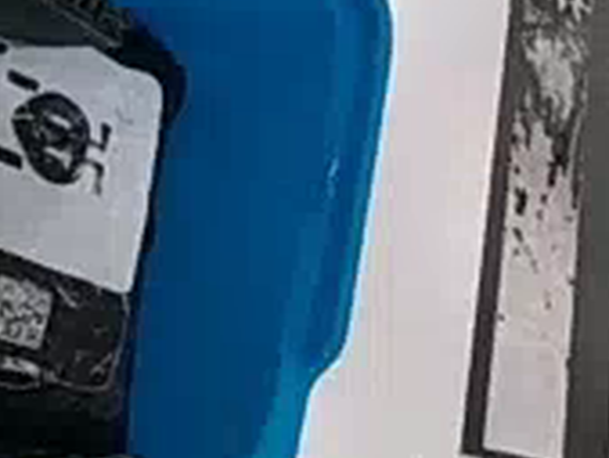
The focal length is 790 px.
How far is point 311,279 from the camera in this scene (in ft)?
0.70

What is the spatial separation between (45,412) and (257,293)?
61 mm

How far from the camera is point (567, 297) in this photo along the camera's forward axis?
206.2 cm

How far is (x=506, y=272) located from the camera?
72.53 inches

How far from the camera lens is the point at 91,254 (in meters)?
0.20

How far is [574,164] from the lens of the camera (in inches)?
85.93

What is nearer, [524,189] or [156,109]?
[156,109]

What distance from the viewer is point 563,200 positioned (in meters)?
2.11

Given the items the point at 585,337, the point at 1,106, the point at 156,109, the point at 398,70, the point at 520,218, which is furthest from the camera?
the point at 585,337

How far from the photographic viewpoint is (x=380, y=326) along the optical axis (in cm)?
33.9

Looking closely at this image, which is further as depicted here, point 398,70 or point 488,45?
point 488,45

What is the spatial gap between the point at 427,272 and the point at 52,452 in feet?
0.71

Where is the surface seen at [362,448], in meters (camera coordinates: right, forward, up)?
(0.024, 0.322, -0.092)

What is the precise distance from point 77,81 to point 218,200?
0.05 meters

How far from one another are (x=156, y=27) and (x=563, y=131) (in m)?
2.07

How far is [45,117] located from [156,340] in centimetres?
6.8

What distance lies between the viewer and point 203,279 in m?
0.23

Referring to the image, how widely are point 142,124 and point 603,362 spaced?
2.21 meters

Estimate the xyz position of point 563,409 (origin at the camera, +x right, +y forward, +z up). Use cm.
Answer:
(68.8, 198.9, -47.9)

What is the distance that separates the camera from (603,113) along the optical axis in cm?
236.4

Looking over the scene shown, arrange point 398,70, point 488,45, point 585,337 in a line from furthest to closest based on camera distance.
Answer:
point 585,337, point 488,45, point 398,70

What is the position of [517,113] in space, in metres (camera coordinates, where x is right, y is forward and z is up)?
(0.546, 1.965, 0.296)
